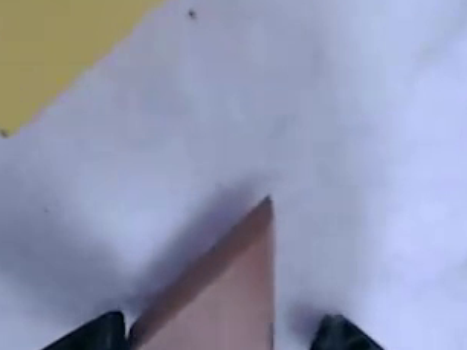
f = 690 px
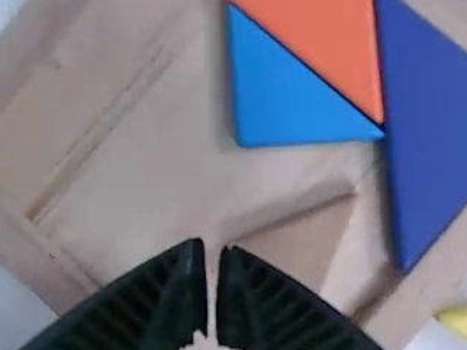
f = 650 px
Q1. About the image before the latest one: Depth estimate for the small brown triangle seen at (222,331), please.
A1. Roughly 10.8 cm from the viewpoint.

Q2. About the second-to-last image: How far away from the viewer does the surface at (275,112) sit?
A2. Looks like 10.6 cm.

